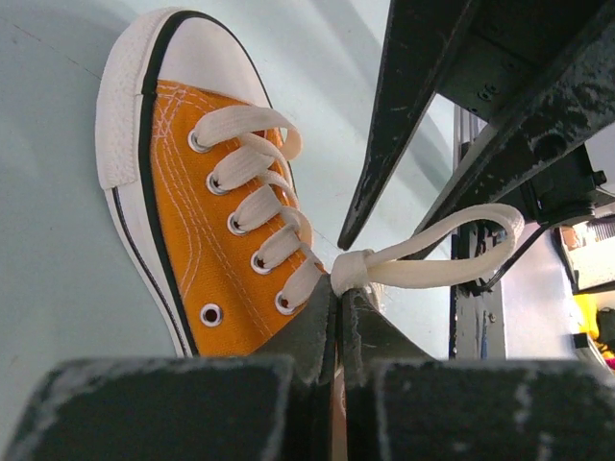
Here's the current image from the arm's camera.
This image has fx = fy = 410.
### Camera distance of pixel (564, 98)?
roughly 10 centimeters

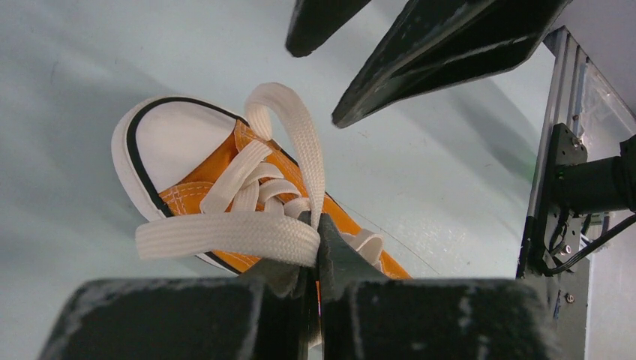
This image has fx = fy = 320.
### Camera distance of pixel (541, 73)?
roughly 48 centimeters

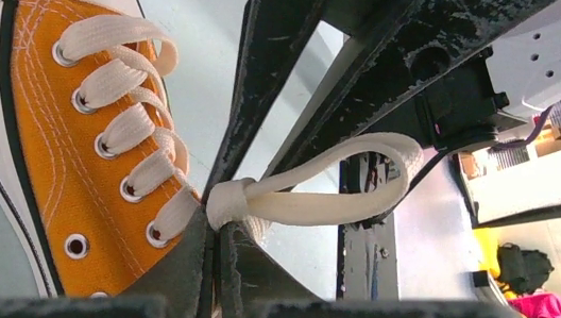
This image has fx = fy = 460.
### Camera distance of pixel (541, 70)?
roughly 40 centimeters

